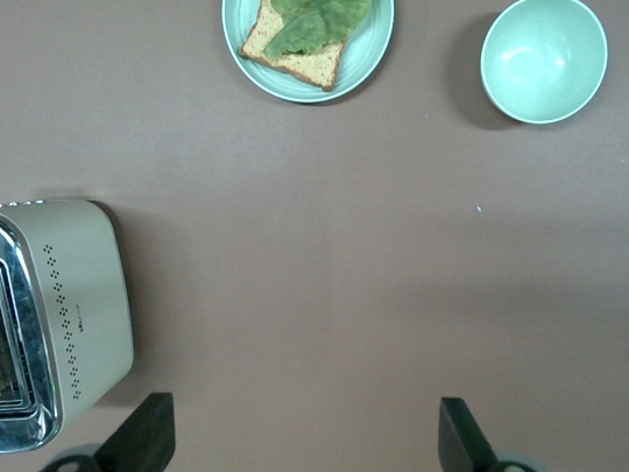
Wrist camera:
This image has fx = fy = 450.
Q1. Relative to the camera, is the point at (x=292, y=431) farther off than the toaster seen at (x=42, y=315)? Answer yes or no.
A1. Yes

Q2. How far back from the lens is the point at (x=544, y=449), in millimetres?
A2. Around 595 mm.

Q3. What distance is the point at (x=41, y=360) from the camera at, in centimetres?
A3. 45.5 cm.

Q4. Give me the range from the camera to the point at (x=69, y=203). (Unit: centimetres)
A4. It's about 55.3 cm away.

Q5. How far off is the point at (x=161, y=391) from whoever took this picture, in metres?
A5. I'd say 0.635 m.

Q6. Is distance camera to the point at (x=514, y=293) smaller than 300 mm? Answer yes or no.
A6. No

